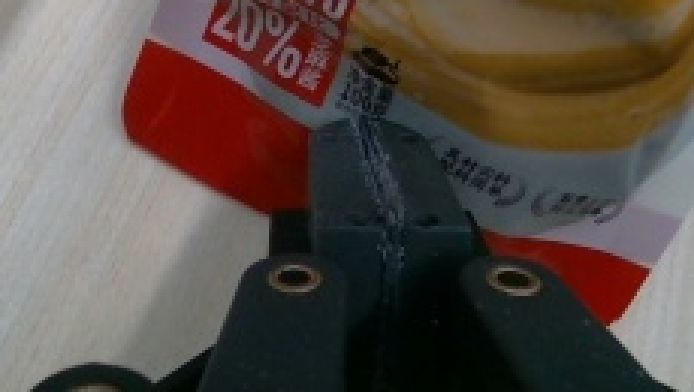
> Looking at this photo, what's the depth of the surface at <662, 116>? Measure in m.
Looks like 0.100 meters.
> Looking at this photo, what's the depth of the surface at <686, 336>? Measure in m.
Looks like 0.130 meters.
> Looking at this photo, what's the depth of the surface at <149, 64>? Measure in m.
Looks like 0.115 meters.
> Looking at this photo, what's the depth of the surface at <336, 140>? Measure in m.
Looks like 0.093 meters.
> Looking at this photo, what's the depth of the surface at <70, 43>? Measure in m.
Looks like 0.121 meters.
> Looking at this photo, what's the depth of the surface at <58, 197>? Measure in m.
Looks like 0.113 meters.
